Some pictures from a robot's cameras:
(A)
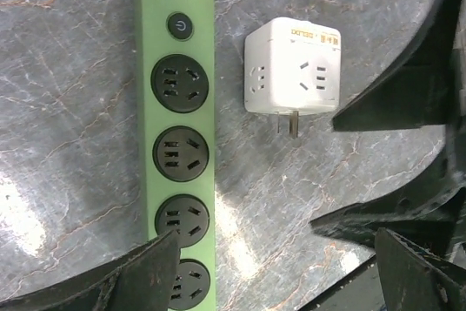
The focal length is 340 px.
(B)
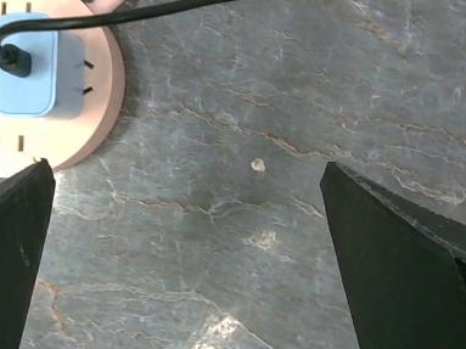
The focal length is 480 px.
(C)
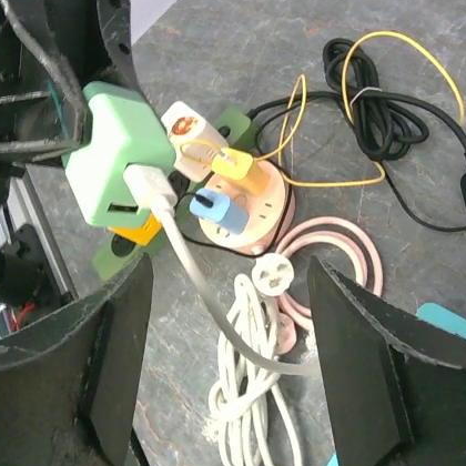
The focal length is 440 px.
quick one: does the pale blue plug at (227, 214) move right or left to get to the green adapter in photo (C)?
left

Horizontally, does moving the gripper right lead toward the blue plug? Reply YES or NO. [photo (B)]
NO

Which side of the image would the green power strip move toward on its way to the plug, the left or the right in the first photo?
right

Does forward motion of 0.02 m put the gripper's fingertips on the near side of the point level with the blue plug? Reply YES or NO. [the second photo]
YES

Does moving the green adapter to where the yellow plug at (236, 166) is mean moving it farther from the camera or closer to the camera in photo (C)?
farther

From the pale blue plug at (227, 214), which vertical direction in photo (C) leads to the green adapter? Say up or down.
up

